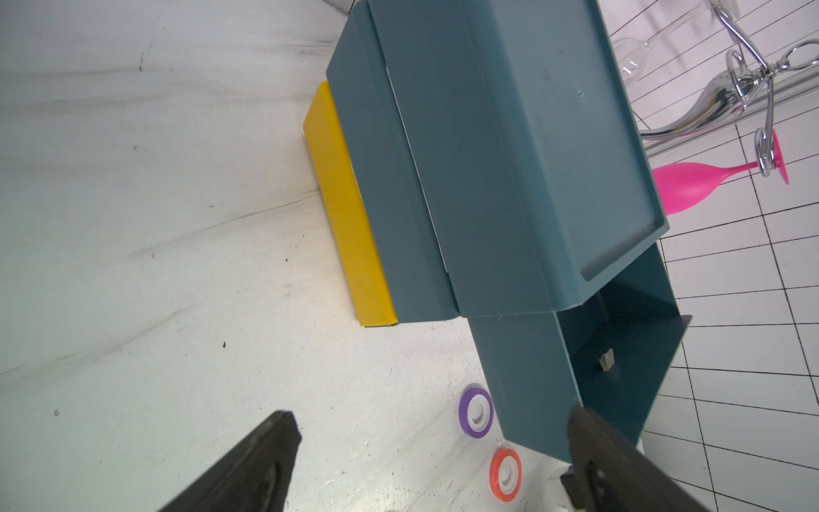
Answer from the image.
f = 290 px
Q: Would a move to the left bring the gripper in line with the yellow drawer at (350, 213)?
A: Yes.
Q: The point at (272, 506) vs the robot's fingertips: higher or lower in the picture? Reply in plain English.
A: The point at (272, 506) is lower in the picture.
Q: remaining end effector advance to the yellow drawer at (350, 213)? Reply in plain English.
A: Projected onto the approach axis, the distance from the fingertips to the yellow drawer at (350, 213) comes to 17.1 centimeters.
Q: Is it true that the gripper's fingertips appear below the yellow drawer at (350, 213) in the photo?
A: Yes.
